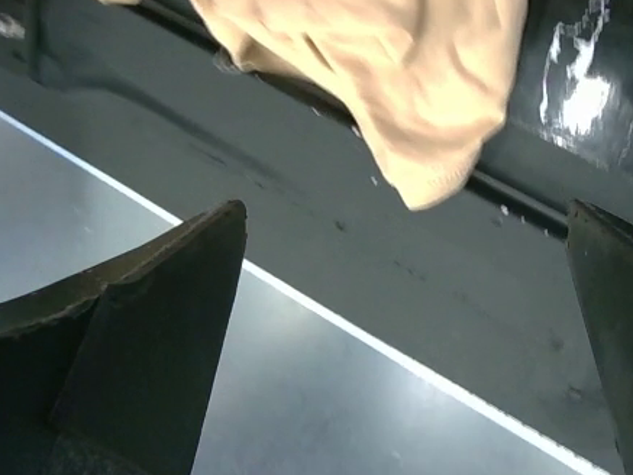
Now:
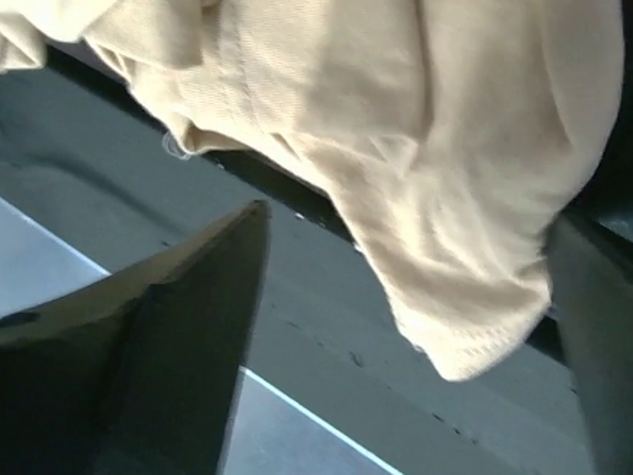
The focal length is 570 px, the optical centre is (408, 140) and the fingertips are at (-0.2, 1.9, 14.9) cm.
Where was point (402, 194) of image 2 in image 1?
[396, 79]
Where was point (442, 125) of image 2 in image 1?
[431, 31]
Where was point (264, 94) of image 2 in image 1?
[320, 8]
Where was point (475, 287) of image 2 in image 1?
[438, 140]
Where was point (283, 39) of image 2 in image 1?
out of view
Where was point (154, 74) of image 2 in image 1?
out of view
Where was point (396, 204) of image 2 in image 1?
[390, 87]
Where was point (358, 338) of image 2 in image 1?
[342, 207]
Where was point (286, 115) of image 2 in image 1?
[333, 21]
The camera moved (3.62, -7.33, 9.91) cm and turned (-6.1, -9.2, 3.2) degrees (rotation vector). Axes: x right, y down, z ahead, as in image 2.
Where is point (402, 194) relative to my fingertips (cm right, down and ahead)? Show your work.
In image 1: (396, 79)
Lens distortion: small
Without the rotation = (396, 79) rotated by (6.1, 9.2, -3.2) degrees = (483, 14)
Parallax in y = 14 − 194 = -180 px
Pixels from centre = 14 − 140 = -126 px
Depth = (focal length × move down − pixels from centre × move ahead) ÷ parallax = (570 × (-7.33) − (-126) × 9.91) ÷ (-180) = (-4178.1 − (-1248.66)) ÷ (-180) = -2929.44 ÷ (-180) = 16.3 cm
Right of the camera = (x − centre x) × depth ÷ focal length = (402 − 408) × 16.3 ÷ 570 = -0.2 cm
Down from the camera = (y − centre y) × depth ÷ focal length = (194 − 140) × 16.3 ÷ 570 = 1.5 cm
From the fingertips = (right, down, depth) − fingertips = (-0.2, 1.5, 16.3) − (-0.2, 1.9, 14.9) = (0.0, -0.4, 1.4) cm
Between the fingers? maybe
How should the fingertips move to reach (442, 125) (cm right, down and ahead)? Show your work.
In image 1: (431, 31)
Lens distortion: small
Without the rotation = (431, 31) rotated by (6.1, 9.2, -3.2) degrees = (518, -40)
Parallax in y = -40 − 125 = -165 px
Pixels from centre = -40 − 140 = -180 px
Depth = (focal length × move down − pixels from centre × move ahead) ÷ parallax = (570 × (-7.33) − (-180) × 9.91) ÷ (-165) = (-4178.1 − (-1783.8)) ÷ (-165) = -2394.3 ÷ (-165) = 14.5 cm
Right of the camera = (x − centre x) × depth ÷ focal length = (442 − 408) × 14.5 ÷ 570 = 0.9 cm
Down from the camera = (y − centre y) × depth ÷ focal length = (125 − 140) × 14.5 ÷ 570 = -0.4 cm
From the fingertips = (right, down, depth) − fingertips = (0.9, -0.4, 14.5) − (-0.2, 1.9, 14.9) = (1.1, -2.3, -0.4) cm
Between the fingers? no
